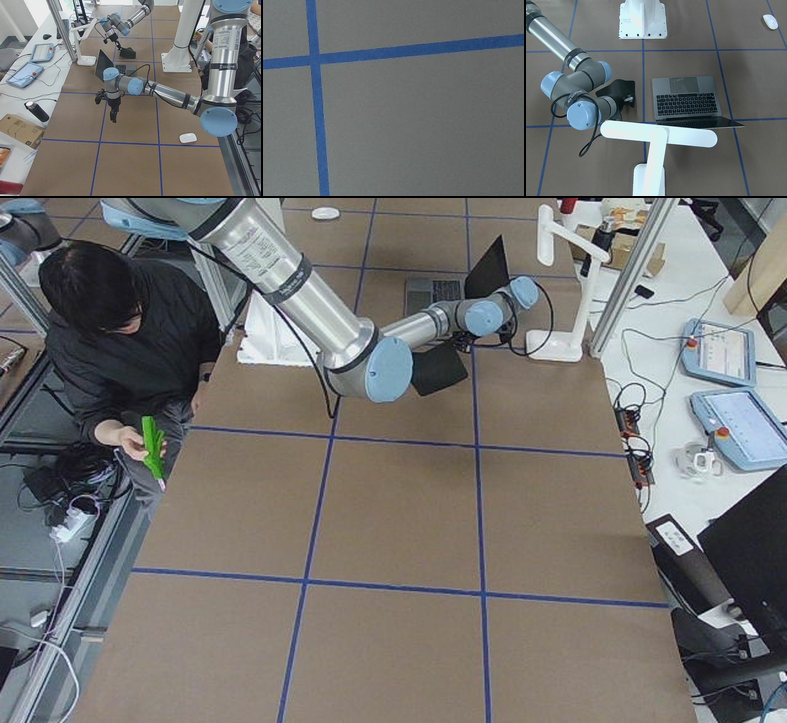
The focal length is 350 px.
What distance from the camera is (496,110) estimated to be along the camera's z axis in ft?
1.01

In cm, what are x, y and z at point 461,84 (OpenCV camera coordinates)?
(5.9, -1.2, 31.2)

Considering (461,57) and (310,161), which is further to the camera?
(310,161)

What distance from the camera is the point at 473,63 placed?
1.015ft

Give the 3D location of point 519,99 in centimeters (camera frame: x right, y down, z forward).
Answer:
(10.6, 0.2, 30.6)

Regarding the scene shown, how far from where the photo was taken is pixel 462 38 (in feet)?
1.02

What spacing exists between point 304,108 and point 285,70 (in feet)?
0.14

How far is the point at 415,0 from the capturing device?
12.34 inches

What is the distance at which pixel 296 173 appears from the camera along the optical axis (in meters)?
0.34

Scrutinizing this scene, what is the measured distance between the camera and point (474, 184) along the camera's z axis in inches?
12.43

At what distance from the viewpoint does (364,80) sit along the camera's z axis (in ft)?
1.07

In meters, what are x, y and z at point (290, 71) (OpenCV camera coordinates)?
(-0.101, -0.026, 0.338)

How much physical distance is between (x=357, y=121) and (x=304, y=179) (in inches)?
3.19

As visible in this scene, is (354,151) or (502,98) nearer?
(502,98)

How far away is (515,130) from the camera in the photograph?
1.009ft

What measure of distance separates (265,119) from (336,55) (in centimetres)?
9.9

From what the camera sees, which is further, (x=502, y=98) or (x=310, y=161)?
(x=310, y=161)

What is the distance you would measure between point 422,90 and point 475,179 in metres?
0.09

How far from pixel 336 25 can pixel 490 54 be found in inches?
5.58

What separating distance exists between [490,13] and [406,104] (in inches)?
4.18

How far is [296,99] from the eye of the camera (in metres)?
0.34
